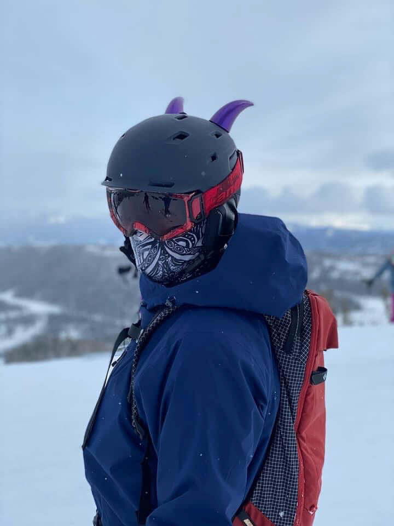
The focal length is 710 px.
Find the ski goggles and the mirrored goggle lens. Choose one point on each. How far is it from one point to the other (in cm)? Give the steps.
Ski goggles: pixel (169, 207), depth ≈ 129.4 cm
Mirrored goggle lens: pixel (147, 211), depth ≈ 130.3 cm
Offset in the image plane ≈ 4.1 cm
Depth offset = 130.3 - 129.4 = 0.9 cm
Distance = √(offset in the image plane² + depth offset²) = √(4.1² + 0.9²) = 4.2 cm
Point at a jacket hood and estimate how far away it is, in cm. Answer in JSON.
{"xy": [244, 273], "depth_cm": 121.3}
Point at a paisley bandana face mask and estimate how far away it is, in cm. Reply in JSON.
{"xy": [167, 254], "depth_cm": 129.9}
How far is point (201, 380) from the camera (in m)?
1.102
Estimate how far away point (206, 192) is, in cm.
132.9
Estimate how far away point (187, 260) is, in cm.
131.0
